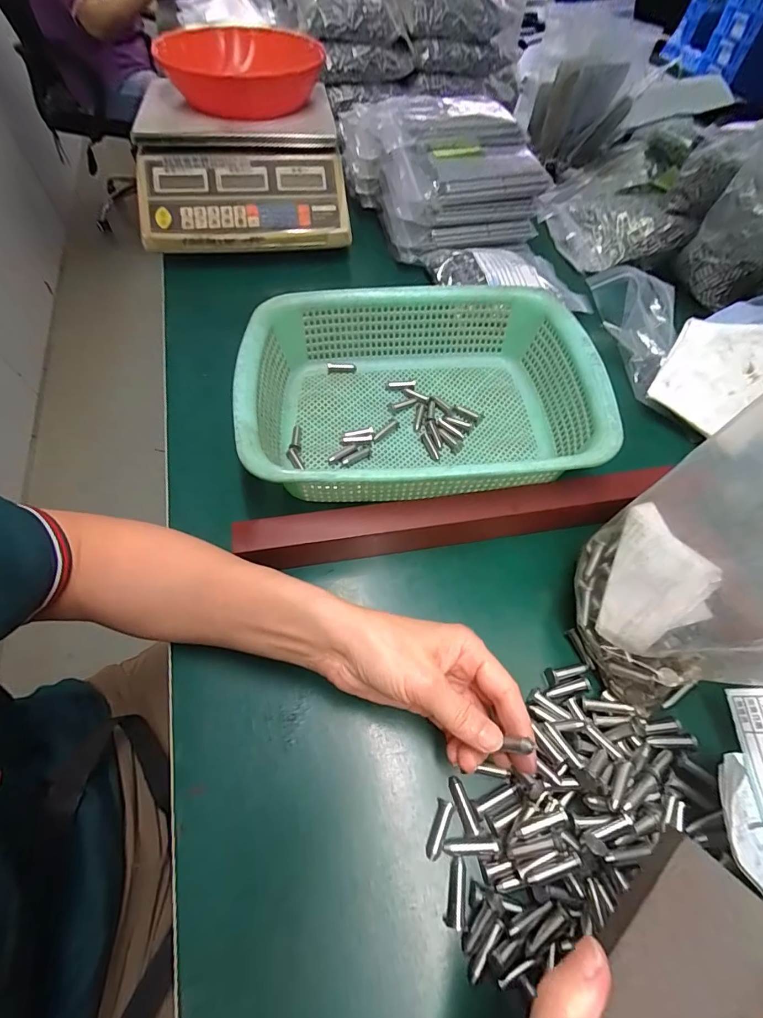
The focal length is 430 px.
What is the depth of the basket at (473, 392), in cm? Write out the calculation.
Edges: (233, 406), (613, 389)
True span: about 34.2 cm
Apparent span = sqrt((613 - 233)^2 + (406 - 389)^2) = 380 px
Distance from the camera = focal length * true span / apparent span = 430 * 34.2 / 380 = 38.7 cm
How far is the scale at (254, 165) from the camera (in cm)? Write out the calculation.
Edges: (135, 165), (342, 166)
True span: about 27.6 cm
Apparent span = sqrt((342 - 135)^2 + (166 - 165)^2) = 207 px
Distance from the camera = focal length * true span / apparent span = 430 * 27.6 / 207 = 57.3 cm
